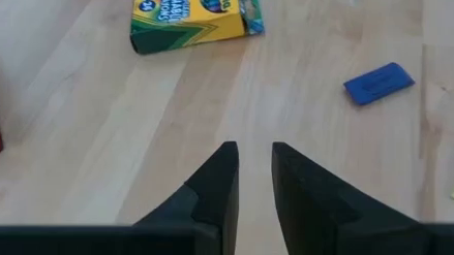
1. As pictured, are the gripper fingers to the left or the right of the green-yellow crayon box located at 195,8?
right
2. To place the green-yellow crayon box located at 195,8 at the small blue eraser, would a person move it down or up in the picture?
down
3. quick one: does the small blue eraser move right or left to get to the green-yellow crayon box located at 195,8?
left
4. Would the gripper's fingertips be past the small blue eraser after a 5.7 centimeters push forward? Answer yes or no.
no
